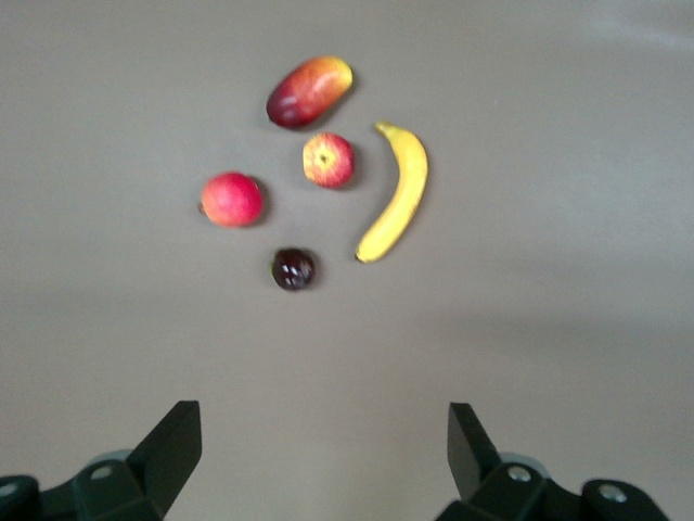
Please tell me the depth of the banana seen at (x=398, y=195) as seen from the camera. Reply in plain English.
About 21.8 inches.
From the camera, how far is the point at (x=292, y=288)? Reply in plain English.
22.7 inches.
Depth comparison between the point at (x=240, y=486) and the point at (x=531, y=286): which is farther? Reply in plain English.
I think the point at (x=240, y=486).
Can you tell how far the point at (x=508, y=224) is from the camera? Reply in plain English.
The depth is 22.6 inches.
